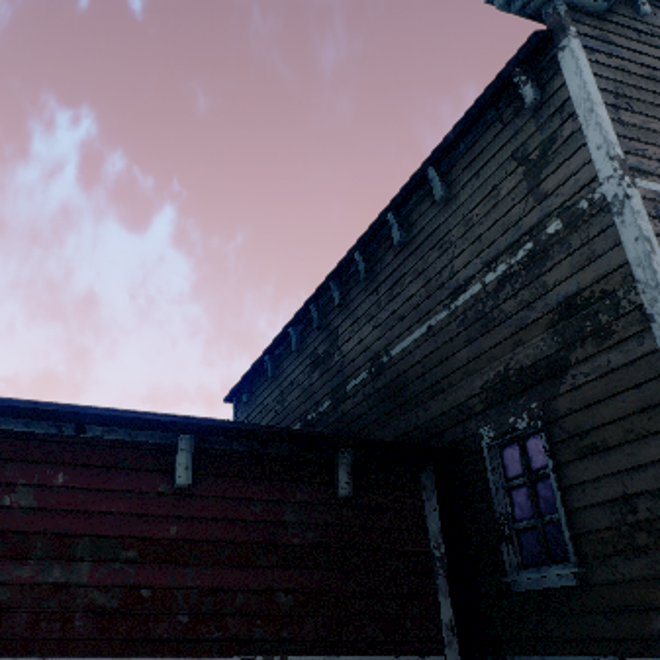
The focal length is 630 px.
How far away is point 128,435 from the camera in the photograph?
611cm

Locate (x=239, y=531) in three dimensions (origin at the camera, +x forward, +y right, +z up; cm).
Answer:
(624, -92, -201)

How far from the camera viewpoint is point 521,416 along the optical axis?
7.01 m

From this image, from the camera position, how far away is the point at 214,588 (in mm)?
5891

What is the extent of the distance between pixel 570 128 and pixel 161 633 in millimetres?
6423

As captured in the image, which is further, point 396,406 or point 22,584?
point 396,406

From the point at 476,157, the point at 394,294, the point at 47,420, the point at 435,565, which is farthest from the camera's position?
the point at 394,294

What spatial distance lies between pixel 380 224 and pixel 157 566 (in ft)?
20.7

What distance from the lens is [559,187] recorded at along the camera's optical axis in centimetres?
701

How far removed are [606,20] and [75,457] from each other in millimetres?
7657

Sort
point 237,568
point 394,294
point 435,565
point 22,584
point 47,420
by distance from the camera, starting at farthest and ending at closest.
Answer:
point 394,294 → point 435,565 → point 237,568 → point 47,420 → point 22,584

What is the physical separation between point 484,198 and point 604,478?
3.64 metres

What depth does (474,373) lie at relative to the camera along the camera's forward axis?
7.86 meters

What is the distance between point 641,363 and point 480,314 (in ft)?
7.34

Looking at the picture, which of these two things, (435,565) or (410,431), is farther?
(410,431)

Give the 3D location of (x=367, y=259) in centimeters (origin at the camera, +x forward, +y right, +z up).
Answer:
(1072, 57, 119)

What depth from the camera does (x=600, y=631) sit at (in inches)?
231

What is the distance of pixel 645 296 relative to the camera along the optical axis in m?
5.88

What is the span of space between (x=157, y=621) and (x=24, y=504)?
1616mm

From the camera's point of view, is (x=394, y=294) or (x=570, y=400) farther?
(x=394, y=294)

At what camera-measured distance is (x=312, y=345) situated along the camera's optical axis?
12.4 metres

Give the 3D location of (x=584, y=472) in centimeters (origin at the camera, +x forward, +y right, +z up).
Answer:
(623, 228, -131)

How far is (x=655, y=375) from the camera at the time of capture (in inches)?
225
